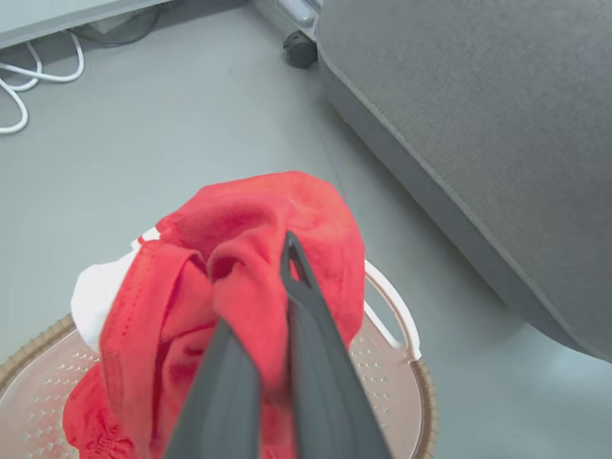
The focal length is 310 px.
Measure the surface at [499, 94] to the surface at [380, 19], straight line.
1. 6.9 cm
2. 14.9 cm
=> 2
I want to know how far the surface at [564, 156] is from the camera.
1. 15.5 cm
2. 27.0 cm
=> 2
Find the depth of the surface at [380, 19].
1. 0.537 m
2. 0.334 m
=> 2
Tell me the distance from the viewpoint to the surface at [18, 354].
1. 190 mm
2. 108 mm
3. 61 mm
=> 1
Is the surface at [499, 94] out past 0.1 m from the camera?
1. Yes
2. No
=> 1
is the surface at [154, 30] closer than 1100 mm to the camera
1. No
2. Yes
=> 2
